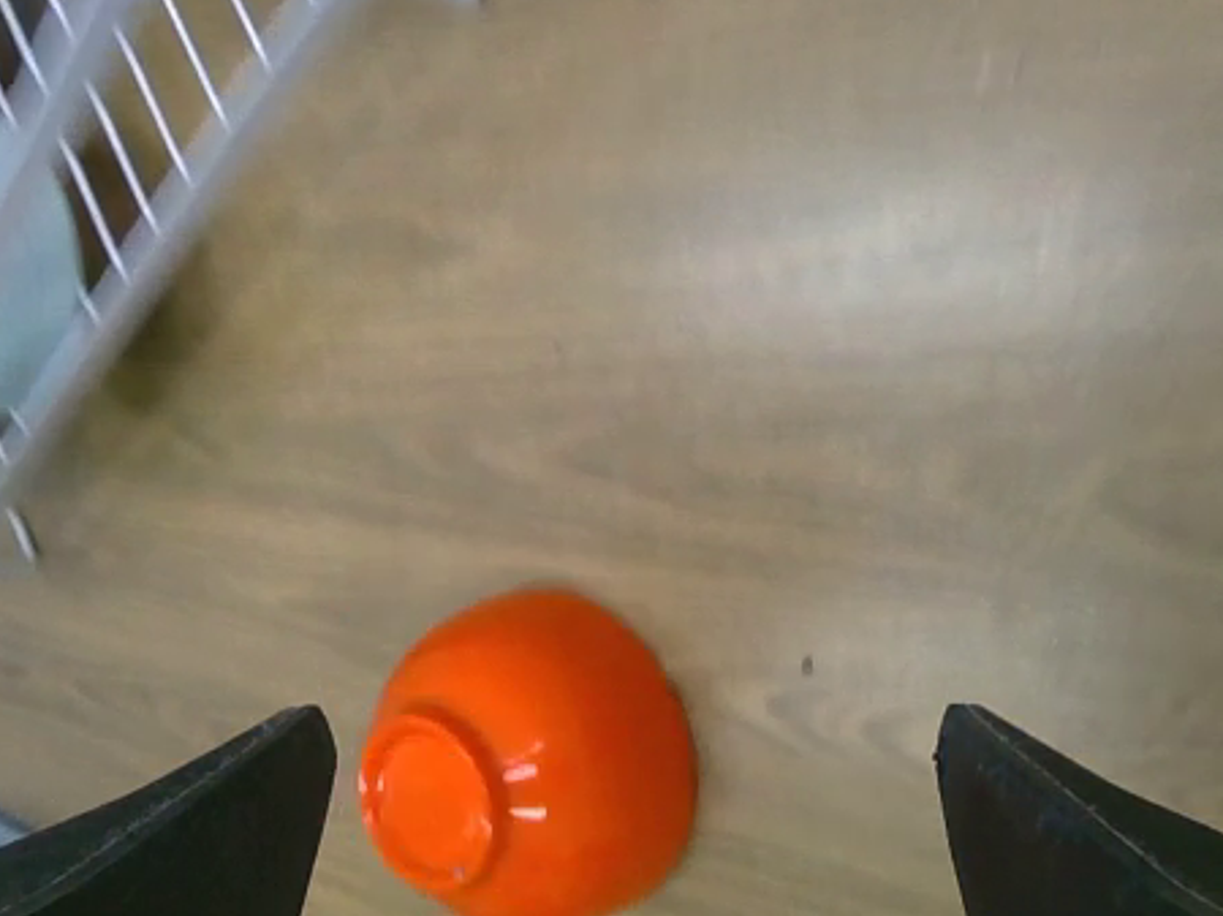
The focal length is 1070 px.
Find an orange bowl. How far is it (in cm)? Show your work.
Pixel: (531, 759)
Endpoints: (375, 843), (676, 693)
Span in the image = sqrt((676 - 375)^2 + (843 - 693)^2) = 336 px
True span ≈ 10.0 cm
Depth = focal length * true span / span in the image = 1070 * 10.0 / 336 = 31.8 cm
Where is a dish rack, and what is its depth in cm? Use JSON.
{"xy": [82, 82], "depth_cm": 26.1}
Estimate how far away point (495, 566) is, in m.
0.35
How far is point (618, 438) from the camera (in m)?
0.31
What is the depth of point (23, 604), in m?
0.57
